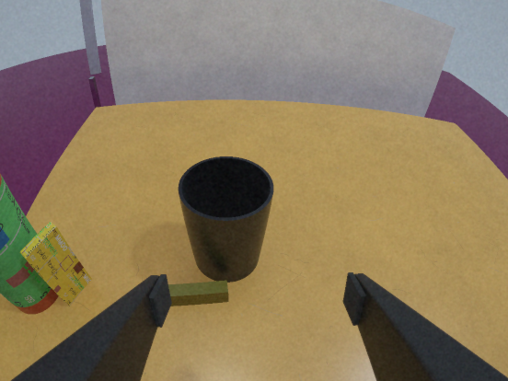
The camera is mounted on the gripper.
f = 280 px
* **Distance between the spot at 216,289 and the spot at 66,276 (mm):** 128
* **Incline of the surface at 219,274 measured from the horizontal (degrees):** 87
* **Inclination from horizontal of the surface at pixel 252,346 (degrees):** 0
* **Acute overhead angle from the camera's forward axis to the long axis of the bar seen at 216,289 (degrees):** 77
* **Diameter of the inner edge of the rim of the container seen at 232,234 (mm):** 63
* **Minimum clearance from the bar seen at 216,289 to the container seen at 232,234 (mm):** 7
